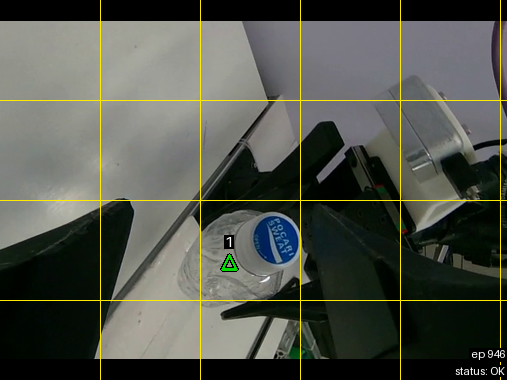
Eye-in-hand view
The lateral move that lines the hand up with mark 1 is 0.4 centimetres to the right.
